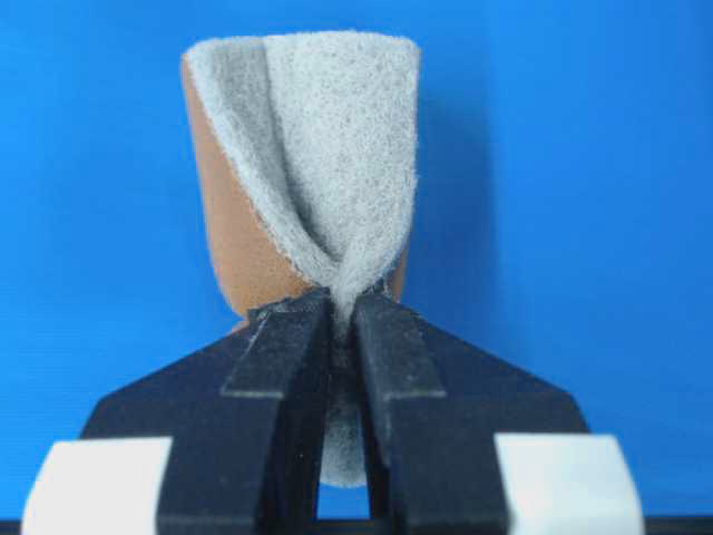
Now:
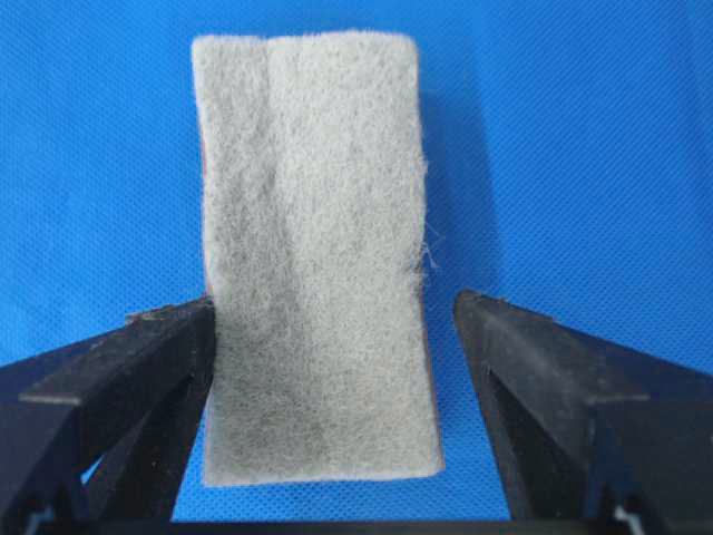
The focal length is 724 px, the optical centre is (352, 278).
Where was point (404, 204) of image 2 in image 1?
moved
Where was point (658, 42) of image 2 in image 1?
out of view
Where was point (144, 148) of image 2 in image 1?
hidden
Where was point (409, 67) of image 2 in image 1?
moved
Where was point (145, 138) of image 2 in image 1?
hidden
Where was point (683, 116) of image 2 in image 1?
out of view
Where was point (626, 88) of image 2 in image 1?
out of view
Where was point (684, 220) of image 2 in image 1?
out of view
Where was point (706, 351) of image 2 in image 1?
out of view
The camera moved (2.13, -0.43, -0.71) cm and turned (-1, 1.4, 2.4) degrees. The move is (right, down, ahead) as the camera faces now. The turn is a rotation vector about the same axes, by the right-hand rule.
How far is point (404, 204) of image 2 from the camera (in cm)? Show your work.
Same point in image 1: it moved, so can't triangulate
Depth ≈ 16.9 cm
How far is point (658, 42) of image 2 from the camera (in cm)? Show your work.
Same point in image 1: out of view, so can't triangulate
Depth ≈ 21.4 cm
